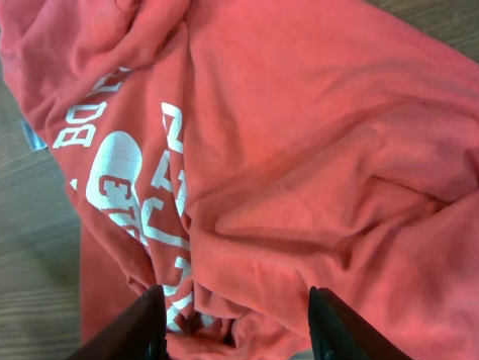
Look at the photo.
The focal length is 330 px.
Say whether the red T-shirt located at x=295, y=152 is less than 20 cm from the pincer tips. Yes
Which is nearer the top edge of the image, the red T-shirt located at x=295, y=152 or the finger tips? The red T-shirt located at x=295, y=152
